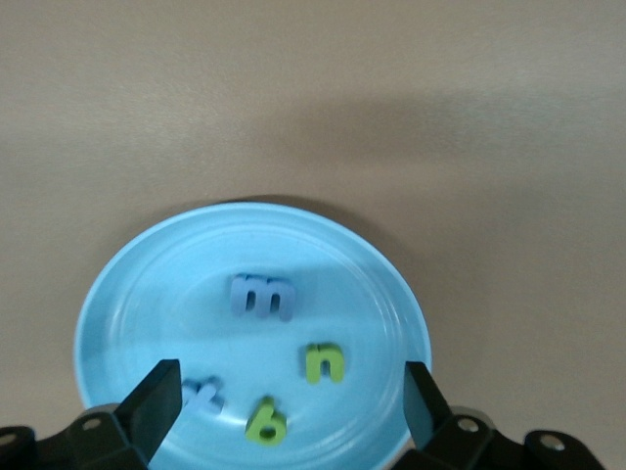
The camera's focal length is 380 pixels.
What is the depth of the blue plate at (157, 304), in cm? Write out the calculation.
Real size: about 19.2 cm
Edges: (76, 336), (427, 336)
Apparent size = 427 - 76 = 351 px
Depth = focal length * real size / apparent size = 380 * 19.2 / 351 = 20.8 cm
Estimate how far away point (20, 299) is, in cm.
22.6
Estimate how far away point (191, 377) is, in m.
0.24
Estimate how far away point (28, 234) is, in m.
0.21
